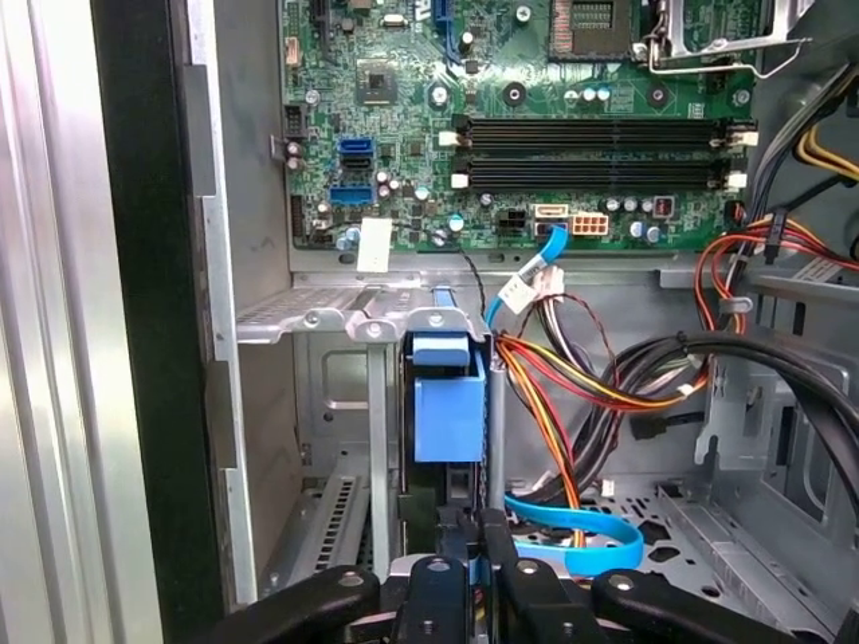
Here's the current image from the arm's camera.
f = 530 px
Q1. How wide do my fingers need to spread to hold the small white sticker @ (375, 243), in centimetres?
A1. Probably around 1.5 cm.

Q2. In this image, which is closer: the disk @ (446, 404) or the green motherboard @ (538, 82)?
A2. The disk is closer to the camera.

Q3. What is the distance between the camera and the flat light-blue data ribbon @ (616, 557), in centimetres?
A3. Estimated at 16.3 cm.

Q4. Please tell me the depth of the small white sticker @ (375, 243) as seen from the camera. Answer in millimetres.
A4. Looks like 228 mm.

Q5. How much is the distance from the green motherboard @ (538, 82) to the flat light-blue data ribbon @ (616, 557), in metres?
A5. ~0.226 m

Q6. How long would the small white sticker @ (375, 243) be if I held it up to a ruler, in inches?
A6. That's around 1.0 in.

